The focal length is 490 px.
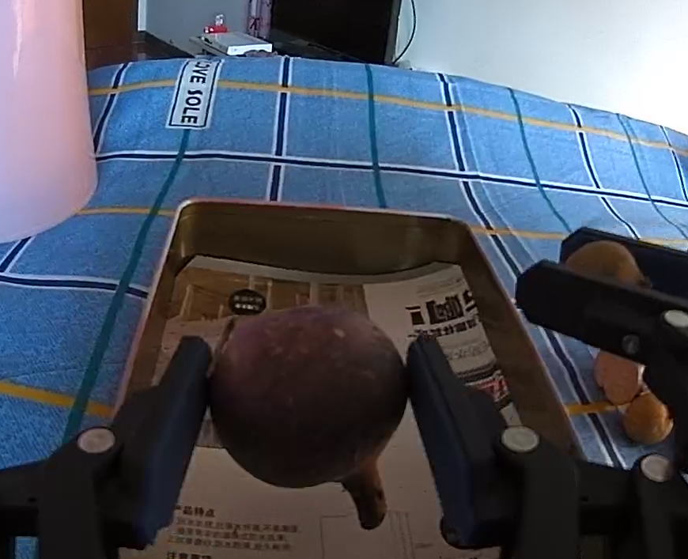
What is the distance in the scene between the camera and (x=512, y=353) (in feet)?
0.63

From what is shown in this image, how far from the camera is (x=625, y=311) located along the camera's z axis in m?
0.10

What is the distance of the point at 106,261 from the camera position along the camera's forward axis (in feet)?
0.82

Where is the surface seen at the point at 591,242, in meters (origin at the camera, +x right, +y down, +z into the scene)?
(0.080, -0.010, 0.142)

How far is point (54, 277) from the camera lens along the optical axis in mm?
229

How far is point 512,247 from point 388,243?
11.7 centimetres

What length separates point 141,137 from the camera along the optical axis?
35.6cm

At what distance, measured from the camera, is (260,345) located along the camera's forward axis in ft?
0.35

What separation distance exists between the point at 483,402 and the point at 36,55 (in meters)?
0.28

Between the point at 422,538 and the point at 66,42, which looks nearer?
the point at 422,538

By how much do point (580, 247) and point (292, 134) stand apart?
0.29 metres

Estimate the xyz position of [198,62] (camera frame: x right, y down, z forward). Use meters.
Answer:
(-0.131, -0.196, 0.395)

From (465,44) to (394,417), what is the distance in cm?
165.7

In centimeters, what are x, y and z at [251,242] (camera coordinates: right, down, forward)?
(-4.8, -1.9, 24.9)

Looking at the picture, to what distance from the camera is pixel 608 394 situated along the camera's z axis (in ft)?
0.73

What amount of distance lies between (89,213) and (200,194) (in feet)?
0.26

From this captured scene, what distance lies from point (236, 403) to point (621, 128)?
54.5 cm

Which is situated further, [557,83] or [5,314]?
[557,83]

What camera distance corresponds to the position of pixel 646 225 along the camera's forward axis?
0.39 meters

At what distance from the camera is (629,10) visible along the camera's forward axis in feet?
3.33

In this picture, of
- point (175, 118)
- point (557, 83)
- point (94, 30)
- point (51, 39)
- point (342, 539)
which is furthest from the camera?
point (94, 30)

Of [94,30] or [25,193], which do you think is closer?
[25,193]

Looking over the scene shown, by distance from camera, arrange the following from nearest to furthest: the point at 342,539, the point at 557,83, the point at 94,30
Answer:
the point at 342,539 < the point at 557,83 < the point at 94,30
